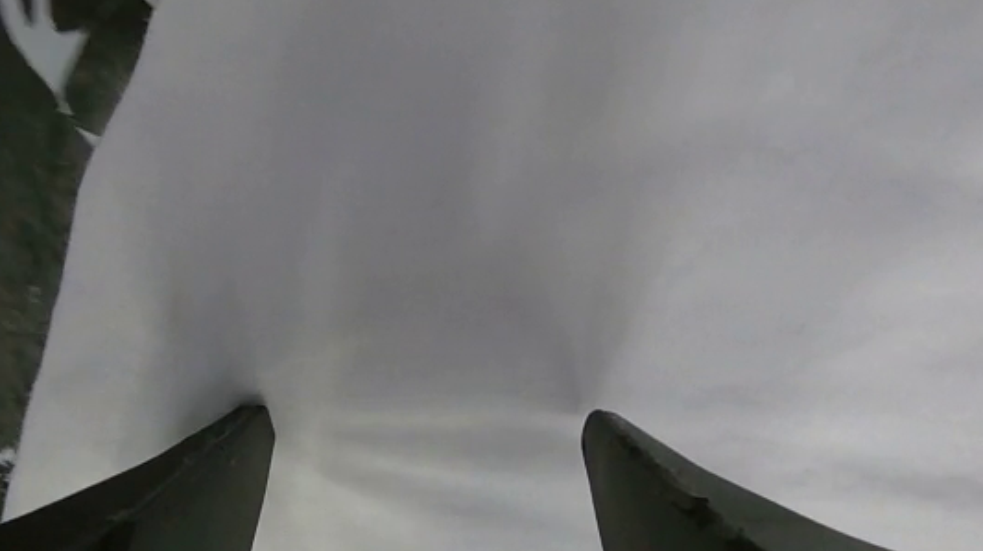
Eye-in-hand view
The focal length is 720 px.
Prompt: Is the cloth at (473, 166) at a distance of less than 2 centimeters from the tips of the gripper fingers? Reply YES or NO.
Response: NO

